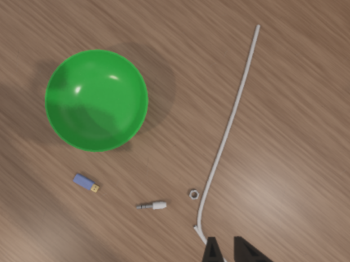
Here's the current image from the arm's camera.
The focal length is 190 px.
Q1. How far forward must the end effector still travel before its fingertips draw level with the bowl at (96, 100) (cm)?
A1. 24.2 cm

Q2. The nut closer than 50 cm to the fingertips?
A2. yes

Q3. The USB stick — depth (cm)?
A3. 34.5 cm

Q4. How far must the jaws travel forward to reach the level of the plug (cm)?
A4. 21.7 cm

Q5. Does the bowl sit on the left-hand side of the gripper in this picture?
A5. yes

Q6. In the picture from the camera on the wrist, what's the up/down difference between the bowl and the gripper's direction line (cm)?
A6. up: 13.2 cm

